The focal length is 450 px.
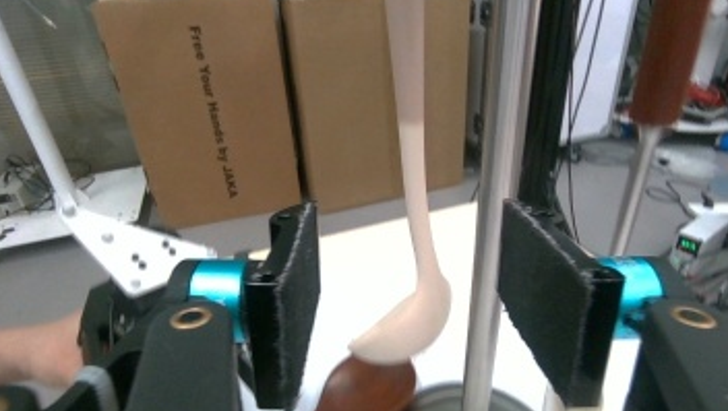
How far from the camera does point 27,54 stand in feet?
7.272

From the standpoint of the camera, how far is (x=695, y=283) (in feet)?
4.629

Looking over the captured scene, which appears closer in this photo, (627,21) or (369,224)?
(369,224)

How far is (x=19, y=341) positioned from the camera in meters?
0.334

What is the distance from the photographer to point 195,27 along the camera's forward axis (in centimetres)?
166.6

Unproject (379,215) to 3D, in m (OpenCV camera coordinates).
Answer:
(0.070, 0.048, 2.036)

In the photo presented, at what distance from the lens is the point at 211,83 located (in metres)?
1.763

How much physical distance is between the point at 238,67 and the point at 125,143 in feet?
3.773

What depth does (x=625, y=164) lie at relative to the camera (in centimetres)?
229.5

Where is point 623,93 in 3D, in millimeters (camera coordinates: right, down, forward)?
(1481, -637, 2569)

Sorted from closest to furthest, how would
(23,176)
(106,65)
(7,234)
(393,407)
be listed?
(393,407) → (7,234) → (23,176) → (106,65)

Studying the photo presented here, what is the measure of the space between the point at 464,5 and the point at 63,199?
6.502 ft

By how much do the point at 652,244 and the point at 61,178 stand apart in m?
2.497

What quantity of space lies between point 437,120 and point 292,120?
0.651m

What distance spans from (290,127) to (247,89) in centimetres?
23.5

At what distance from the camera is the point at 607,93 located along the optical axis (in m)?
2.320

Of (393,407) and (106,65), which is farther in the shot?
(106,65)

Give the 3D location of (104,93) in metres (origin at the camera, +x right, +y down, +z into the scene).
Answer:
(-1.373, -0.590, 2.385)

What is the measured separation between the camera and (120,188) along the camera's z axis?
2201mm

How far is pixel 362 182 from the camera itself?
204.7cm

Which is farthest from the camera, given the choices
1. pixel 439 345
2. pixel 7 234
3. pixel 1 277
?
pixel 7 234

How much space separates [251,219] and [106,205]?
27.31 inches

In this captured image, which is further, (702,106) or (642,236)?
(702,106)
